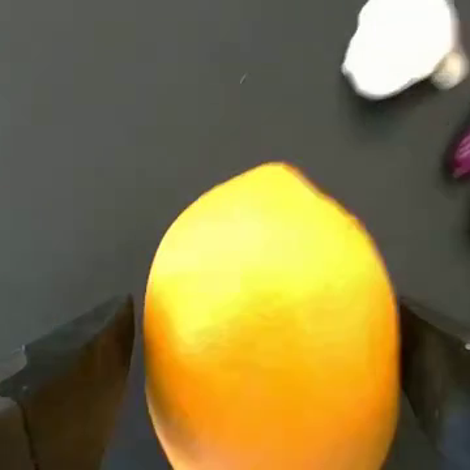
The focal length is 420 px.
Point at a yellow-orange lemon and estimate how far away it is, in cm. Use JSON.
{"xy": [273, 334], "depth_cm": 7.2}
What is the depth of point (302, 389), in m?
0.073
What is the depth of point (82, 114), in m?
0.142
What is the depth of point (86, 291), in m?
0.131
